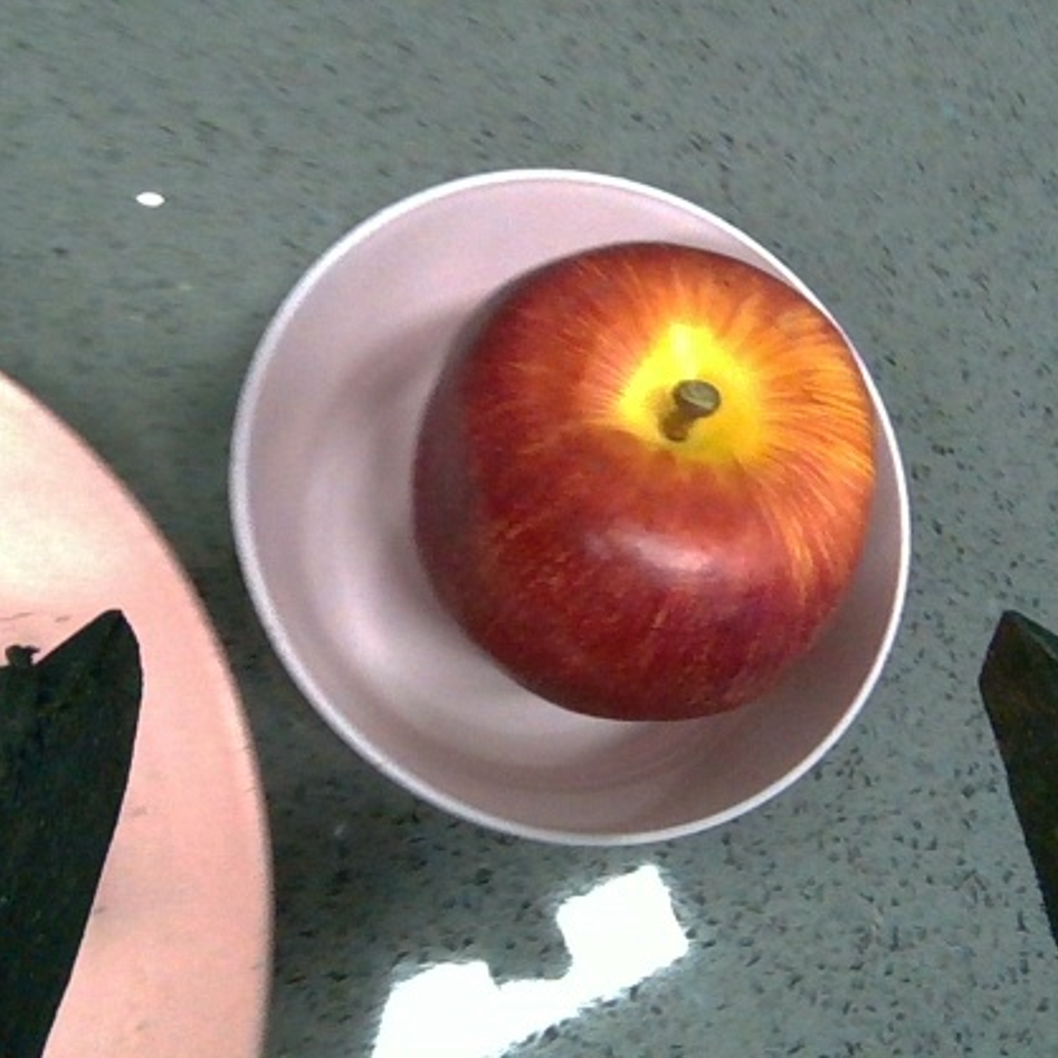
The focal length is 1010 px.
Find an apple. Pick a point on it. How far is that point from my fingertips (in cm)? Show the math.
Where the fingertips would meet: at (559, 649), depth ~ 10.2 cm
Apple: at (646, 451), depth ~ 14.6 cm
Ahead = object depth - fingertip depth = 14.6 - 10.2 = 4.4 cm
Right of the fingertips ~ 1.7 cm
Down from the fingertips ~ -2.0 cm
Distance = sqrt(ahead**2 + right**2 + down**2) = sqrt(4.4**2 + 1.7**2 + (-2.0)**2) = 5.1 cm
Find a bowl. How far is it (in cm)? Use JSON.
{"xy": [353, 348], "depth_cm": 19.2}
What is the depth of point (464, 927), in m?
0.19
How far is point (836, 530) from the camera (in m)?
0.15
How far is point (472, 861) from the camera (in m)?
0.20
